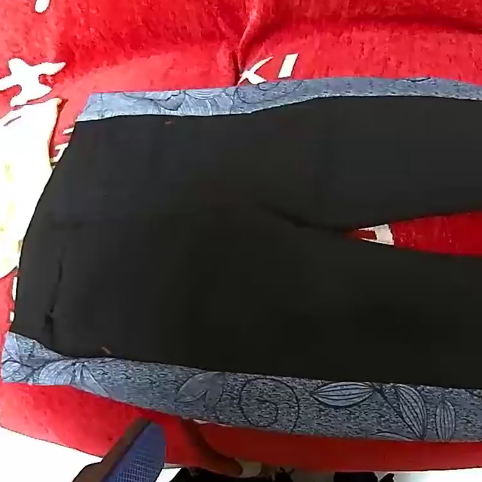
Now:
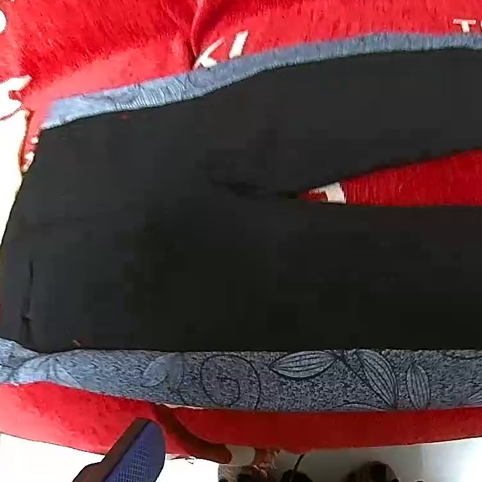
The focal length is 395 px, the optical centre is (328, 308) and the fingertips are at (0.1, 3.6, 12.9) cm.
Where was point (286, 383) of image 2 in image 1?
[324, 410]
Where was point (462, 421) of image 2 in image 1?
[476, 453]
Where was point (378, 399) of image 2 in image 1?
[408, 429]
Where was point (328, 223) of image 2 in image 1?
[371, 261]
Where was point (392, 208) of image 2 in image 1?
[434, 254]
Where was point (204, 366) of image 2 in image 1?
[245, 388]
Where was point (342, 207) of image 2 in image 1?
[388, 248]
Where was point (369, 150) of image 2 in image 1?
[415, 194]
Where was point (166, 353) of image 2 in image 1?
[206, 371]
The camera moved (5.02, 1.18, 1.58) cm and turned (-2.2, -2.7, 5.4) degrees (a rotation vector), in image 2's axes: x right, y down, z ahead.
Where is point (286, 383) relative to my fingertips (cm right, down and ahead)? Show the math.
In image 1: (324, 410)
Lens distortion: small
Corrected for the turn = (324, 410) rotated by (2.2, 2.7, -5.4) degrees = (351, 393)
Parallax in x = 351 - 286 = 65 px
Pixels from centre = 351 - 328 = 23 px
Depth = (focal length · move right - pixels from centre · move ahead) / parallax = (395 · 5.02 - 23 · 1.58) / 65 = (1982.9 - 36.34) / 65 = 1946.56 / 65 = 29.9 cm
Right of the camera = (x - centre x) · depth / focal length = (286 - 328) · 29.9 / 395 = -3.2 cm
Down from the camera = (y - centre y) · depth / focal length = (383 - 308) · 29.9 / 395 = 5.7 cm
From the fingertips = (right, down, depth) - fingertips = (-3.2, 5.7, 29.9) - (0.1, 3.6, 12.9) = (-3.3, 2.1, 17.0) cm
Between the fingers? no
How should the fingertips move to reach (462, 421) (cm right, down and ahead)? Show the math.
In image 1: (476, 453)
Lens distortion: too large to triangulate
Depth ≈ 31.7 cm
Right of the camera ≈ 11.6 cm
Down from the camera ≈ 9.8 cm
From the fingertips = (right, down, depth) - fingertips = (11.6, 9.8, 31.7) - (0.1, 3.6, 12.9) = (11.5, 6.2, 18.8) cm
Between the fingers? no
